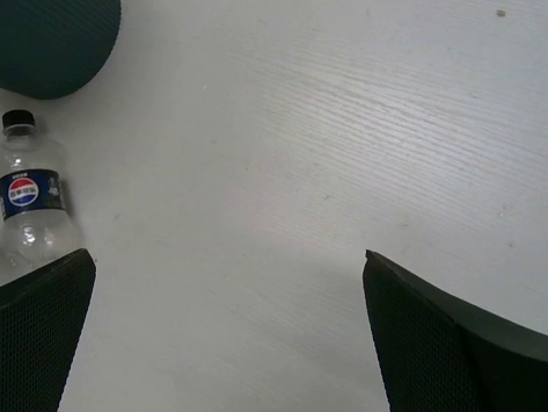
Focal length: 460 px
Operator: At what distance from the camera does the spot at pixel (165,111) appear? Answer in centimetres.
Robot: 43 centimetres
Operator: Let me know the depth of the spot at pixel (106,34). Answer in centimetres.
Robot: 43 centimetres
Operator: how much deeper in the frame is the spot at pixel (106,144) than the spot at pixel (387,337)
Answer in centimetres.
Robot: 32 centimetres
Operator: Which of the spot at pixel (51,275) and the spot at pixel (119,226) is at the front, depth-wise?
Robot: The spot at pixel (51,275)
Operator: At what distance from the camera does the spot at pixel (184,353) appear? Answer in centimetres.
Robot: 41 centimetres
